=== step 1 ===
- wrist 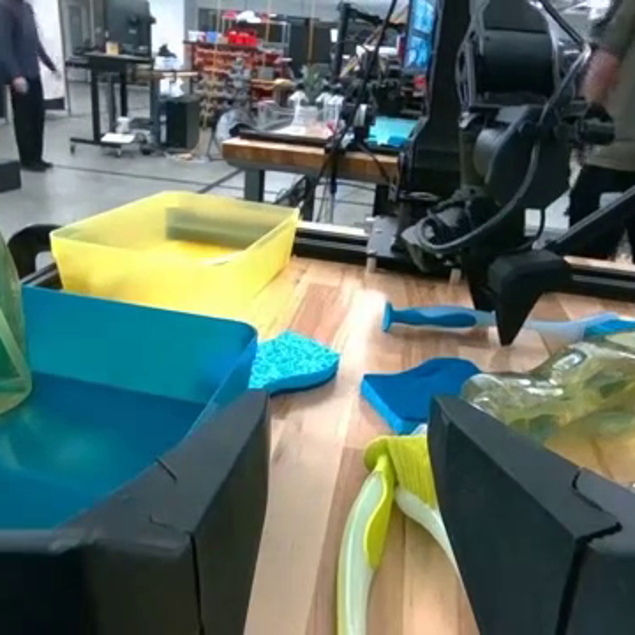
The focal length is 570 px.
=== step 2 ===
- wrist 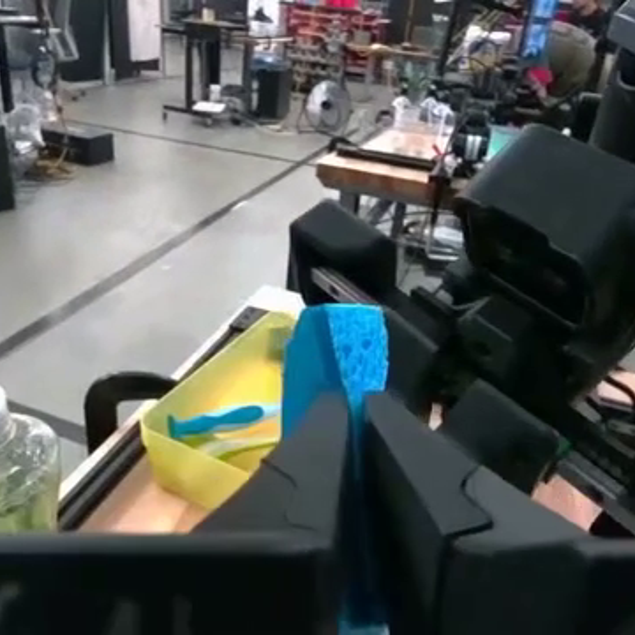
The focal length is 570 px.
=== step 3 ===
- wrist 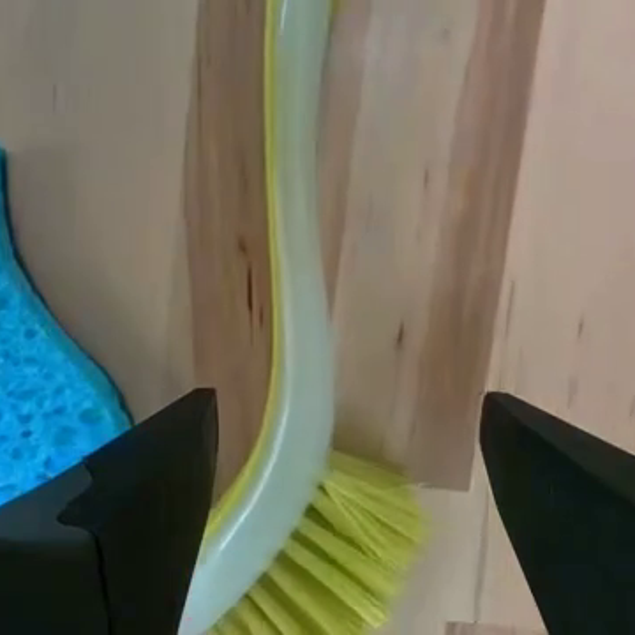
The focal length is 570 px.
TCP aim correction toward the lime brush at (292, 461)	left by 1cm; down by 2cm
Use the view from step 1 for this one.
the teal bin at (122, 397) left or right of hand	left
